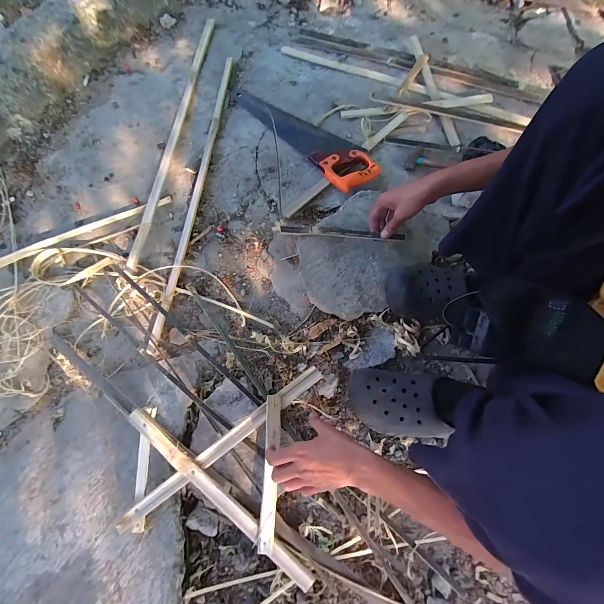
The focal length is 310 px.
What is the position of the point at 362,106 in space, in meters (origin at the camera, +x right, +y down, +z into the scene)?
(0.172, -0.556, 0.870)

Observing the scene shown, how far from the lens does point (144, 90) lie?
0.929 meters

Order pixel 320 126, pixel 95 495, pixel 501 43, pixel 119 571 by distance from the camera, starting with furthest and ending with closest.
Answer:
1. pixel 501 43
2. pixel 320 126
3. pixel 95 495
4. pixel 119 571

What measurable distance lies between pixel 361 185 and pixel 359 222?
129 mm

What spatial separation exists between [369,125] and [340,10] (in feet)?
1.768

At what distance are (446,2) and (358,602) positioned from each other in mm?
1680

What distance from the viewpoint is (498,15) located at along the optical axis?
1031mm

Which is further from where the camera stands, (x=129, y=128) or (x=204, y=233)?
(x=129, y=128)

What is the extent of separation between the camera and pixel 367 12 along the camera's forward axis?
102.9 centimetres

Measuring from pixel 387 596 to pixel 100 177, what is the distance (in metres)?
1.132

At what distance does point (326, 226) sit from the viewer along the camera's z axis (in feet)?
2.175

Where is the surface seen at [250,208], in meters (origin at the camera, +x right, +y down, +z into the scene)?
(-0.130, -0.237, 0.776)

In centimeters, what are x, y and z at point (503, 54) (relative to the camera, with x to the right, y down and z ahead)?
(63.6, -78.3, 96.4)

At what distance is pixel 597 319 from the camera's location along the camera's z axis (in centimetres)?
31.3

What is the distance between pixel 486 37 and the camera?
98.1 cm

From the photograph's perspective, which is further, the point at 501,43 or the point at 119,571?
the point at 501,43

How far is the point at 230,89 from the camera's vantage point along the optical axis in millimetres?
913

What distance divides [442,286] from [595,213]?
30.0 cm

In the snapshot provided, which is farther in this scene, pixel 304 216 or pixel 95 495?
pixel 304 216

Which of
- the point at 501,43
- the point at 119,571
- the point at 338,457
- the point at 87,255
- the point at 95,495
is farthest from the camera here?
the point at 501,43

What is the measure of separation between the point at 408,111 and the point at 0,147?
110.8cm

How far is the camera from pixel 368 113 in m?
0.860

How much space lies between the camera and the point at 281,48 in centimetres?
96.3
